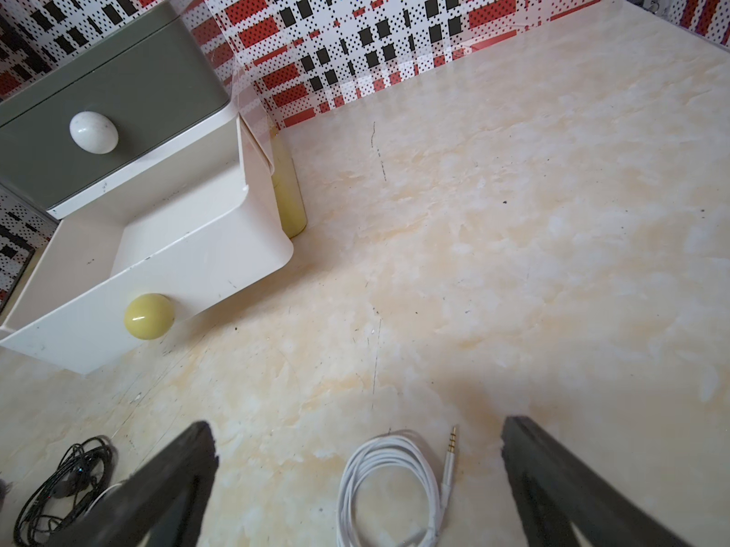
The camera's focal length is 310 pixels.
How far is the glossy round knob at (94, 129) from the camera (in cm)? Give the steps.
Physical size: about 2.9 cm
Opposite edges: (84, 150), (102, 115)
Size in the image = sqrt((102 - 84)^2 + (150 - 115)^2) = 39 px
Depth = focal length * physical size / size in the image = 310 * 2.9 / 39 = 23.1 cm
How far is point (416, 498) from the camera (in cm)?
18.2
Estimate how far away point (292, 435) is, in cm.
23.0
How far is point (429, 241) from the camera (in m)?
0.294
